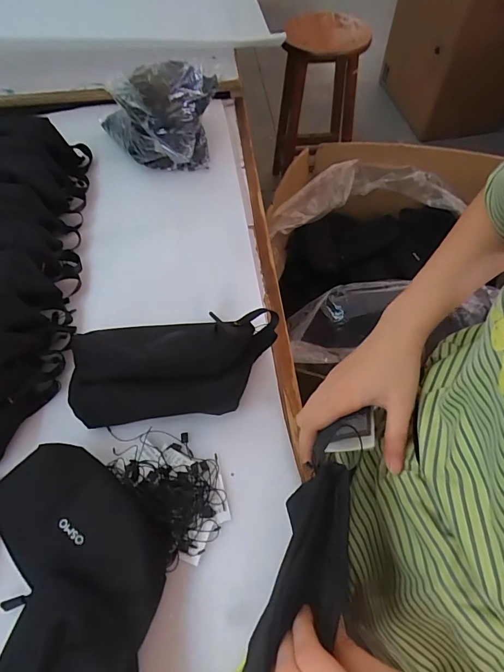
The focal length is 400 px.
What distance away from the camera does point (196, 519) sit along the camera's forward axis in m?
0.362

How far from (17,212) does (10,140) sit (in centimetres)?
11.5

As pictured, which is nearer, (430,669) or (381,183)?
(430,669)

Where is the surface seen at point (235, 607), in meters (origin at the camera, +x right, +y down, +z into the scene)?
(-0.014, 0.224, 0.332)

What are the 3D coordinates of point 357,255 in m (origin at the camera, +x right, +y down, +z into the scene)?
(0.275, -0.210, 1.048)

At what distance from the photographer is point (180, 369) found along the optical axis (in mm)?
385

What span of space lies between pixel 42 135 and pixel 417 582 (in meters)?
0.672

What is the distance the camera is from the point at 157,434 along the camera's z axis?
407 mm

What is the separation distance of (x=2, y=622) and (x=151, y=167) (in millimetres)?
568

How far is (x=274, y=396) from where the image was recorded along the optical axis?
0.439 meters

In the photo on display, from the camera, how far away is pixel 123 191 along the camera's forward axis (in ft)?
1.903

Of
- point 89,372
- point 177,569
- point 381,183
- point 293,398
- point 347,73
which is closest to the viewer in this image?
point 177,569

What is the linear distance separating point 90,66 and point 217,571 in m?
0.757

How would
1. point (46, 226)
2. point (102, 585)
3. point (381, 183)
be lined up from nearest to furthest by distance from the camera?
point (102, 585) → point (46, 226) → point (381, 183)

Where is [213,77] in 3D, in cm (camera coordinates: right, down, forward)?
(-5.9, -39.4, 61.3)

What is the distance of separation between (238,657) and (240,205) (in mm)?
524

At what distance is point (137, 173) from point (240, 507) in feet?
1.602

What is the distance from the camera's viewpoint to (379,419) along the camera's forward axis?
1.263ft

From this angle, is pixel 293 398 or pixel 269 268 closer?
pixel 293 398

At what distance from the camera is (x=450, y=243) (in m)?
0.396

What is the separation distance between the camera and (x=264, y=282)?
1.692ft

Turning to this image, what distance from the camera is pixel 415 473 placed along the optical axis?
0.325 m

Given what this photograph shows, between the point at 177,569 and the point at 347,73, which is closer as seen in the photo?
the point at 177,569
